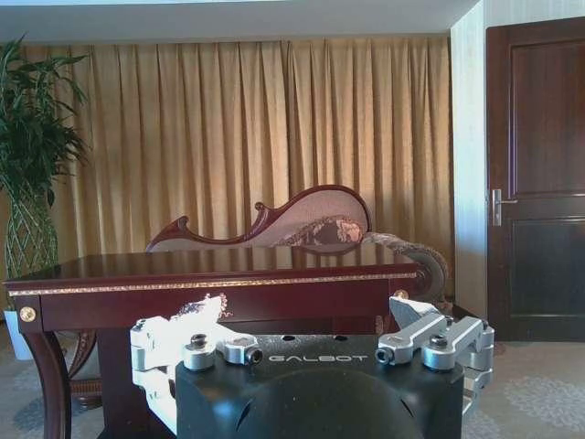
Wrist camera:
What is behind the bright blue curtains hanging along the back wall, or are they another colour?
The curtains are golden tan, not blue.

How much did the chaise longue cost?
The photo can't show what the chaise longue cost.

Compare the depth of the table located at [219, 274] and the point at [476, 145]; which is closer to the camera?
table located at [219, 274]

Which would the camera see as farther away: the point at [186, 192] or the point at [505, 251]?
point at [186, 192]

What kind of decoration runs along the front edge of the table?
A gold-coloured ornamental strip.

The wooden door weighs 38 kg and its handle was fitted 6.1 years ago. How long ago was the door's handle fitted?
6.1 years ago.

Calculate the distance from the point at [476, 145] to the table located at [219, 274]. In m, please. Digits only.
2.17

